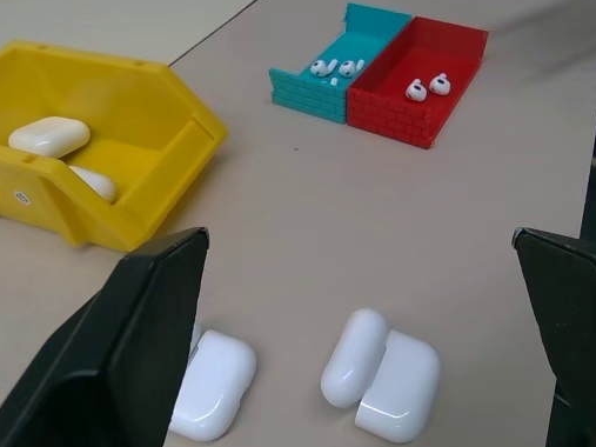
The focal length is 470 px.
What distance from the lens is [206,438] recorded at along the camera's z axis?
8.28 inches

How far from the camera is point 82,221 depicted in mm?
278

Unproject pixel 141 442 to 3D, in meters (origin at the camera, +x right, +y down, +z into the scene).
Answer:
(-0.023, 0.033, 0.069)

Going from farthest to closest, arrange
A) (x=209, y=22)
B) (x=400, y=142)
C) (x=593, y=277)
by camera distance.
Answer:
(x=209, y=22) → (x=400, y=142) → (x=593, y=277)

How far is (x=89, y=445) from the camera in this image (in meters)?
0.06

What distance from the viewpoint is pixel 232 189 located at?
326 millimetres

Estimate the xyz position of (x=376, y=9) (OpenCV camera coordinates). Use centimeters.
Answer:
(7.7, -20.8, 44.4)

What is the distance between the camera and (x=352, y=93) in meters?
0.35

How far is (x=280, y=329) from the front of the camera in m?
0.25

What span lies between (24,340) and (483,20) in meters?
0.50

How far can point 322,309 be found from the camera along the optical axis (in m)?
0.26

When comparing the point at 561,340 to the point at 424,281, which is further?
the point at 424,281

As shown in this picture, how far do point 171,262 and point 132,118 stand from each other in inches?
11.58

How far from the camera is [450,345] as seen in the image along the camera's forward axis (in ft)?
0.78

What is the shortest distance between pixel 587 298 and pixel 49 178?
24.8cm

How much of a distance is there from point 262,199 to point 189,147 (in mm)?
59

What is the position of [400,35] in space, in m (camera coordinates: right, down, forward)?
(0.093, -0.171, 0.413)

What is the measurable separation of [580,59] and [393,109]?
0.22m

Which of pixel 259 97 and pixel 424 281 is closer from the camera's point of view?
pixel 424 281

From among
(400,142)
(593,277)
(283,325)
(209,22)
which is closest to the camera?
(593,277)

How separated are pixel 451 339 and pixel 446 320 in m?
0.01

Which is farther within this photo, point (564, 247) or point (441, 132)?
point (441, 132)

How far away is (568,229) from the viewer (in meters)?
0.28
